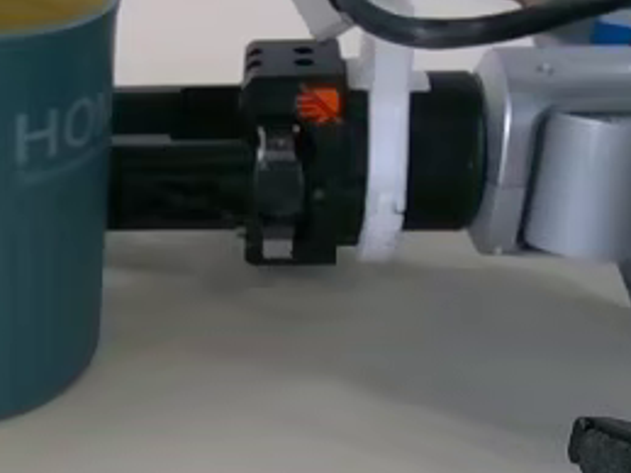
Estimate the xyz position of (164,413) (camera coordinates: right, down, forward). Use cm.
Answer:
(-3.9, 4.6, 24.4)

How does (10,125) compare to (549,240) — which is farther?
(549,240)

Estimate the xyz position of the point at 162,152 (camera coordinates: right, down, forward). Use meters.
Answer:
(-0.042, -0.023, 0.265)

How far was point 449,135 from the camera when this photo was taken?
0.911 ft

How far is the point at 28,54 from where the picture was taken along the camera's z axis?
0.626 ft

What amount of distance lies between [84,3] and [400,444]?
13.4cm

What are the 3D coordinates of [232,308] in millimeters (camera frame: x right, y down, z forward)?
(-25, 22, 292)

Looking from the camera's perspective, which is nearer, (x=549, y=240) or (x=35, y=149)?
(x=35, y=149)

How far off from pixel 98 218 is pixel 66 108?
0.038 meters

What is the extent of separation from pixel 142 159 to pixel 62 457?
85mm

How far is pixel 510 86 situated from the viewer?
0.277 metres

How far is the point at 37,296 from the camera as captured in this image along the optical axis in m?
0.220

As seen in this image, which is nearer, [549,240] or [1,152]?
[1,152]

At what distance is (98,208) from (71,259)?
0.015 metres

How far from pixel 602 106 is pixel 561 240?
3.7cm

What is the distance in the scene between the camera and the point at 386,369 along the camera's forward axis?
0.278 m

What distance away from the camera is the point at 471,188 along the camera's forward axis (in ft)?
0.922

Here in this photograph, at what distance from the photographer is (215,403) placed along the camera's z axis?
0.825 ft

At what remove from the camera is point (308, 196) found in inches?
10.63

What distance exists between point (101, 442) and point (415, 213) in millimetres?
111

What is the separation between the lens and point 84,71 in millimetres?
207
